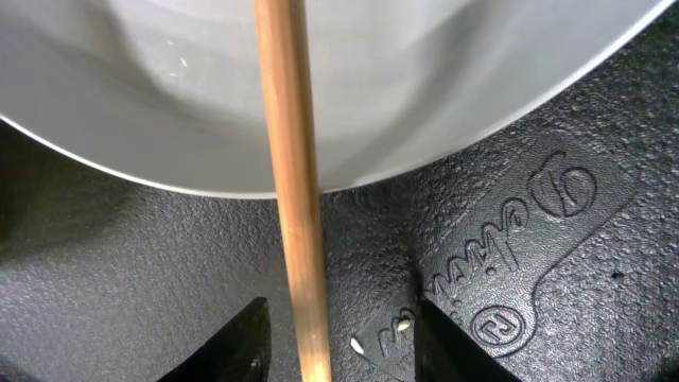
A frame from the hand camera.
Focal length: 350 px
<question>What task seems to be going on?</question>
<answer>The gripper seems to be lining up to pick up a thin wooden stick.</answer>
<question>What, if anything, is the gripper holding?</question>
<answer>Nothing that can be seen</answer>
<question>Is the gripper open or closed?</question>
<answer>The gripper is open, with a gap between its two black fingertips.</answer>
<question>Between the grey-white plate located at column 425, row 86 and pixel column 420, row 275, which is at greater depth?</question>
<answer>Pixel column 420, row 275.</answer>
